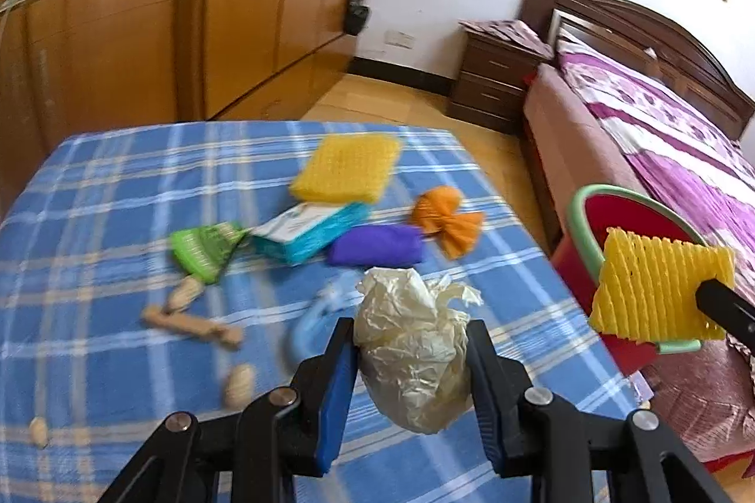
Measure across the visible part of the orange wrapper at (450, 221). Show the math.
True size ≈ 6.5 cm
Edge pixels: (420, 195), (475, 244)
Size in the image = √((475 - 420)² + (244 - 195)²) = 74 px
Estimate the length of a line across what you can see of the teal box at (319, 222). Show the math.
True size ≈ 8.6 cm
Edge pixels: (261, 254), (357, 202)
Size in the image = √((357 - 261)² + (254 - 202)²) = 109 px
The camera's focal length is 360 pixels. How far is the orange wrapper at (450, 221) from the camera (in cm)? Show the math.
Depth = focal length · true size / size in the image = 360 · 6.5 / 74 = 31.6 cm
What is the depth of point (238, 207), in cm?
29.7
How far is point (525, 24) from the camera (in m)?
1.83
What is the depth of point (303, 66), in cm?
129.7
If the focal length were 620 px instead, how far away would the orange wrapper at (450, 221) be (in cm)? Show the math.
Depth = focal length · true size / size in the image = 620 · 6.5 / 74 = 54.5 cm
